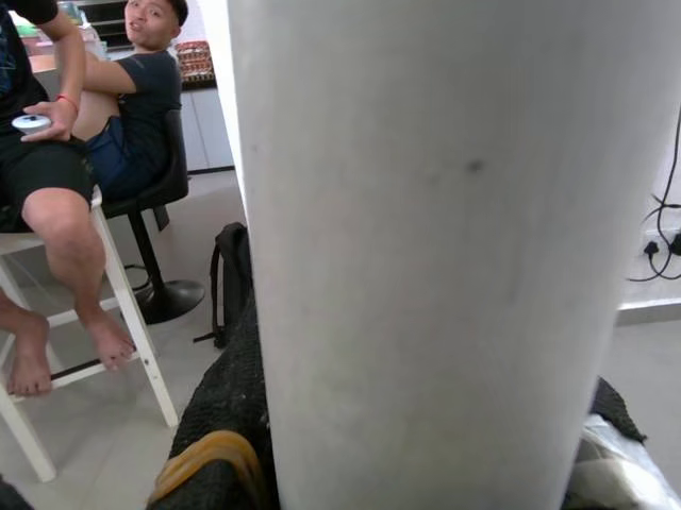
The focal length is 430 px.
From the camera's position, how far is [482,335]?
0.06 m

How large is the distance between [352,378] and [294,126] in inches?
1.36

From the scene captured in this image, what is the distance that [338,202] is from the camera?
0.05 meters

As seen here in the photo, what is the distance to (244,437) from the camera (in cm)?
6.6

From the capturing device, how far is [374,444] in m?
0.06

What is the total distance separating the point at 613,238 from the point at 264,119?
0.05 meters

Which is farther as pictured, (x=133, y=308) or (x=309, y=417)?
(x=133, y=308)

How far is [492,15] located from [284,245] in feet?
0.12

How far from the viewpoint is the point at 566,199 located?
0.166ft

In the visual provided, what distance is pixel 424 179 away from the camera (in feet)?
0.16

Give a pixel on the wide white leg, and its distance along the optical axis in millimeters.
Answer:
[426,256], 53 millimeters

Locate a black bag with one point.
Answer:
(229, 281)

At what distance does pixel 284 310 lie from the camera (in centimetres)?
6.1

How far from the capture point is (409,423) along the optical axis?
0.201 ft

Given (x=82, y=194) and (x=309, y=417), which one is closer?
(x=309, y=417)

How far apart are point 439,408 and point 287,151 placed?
4.0 cm

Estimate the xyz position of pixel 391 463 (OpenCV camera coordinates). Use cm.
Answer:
(0.8, 3.2, 6.5)

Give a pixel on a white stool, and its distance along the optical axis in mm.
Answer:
(131, 315), 1001 mm

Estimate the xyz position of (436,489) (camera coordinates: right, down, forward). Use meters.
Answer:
(0.015, 0.036, 0.066)
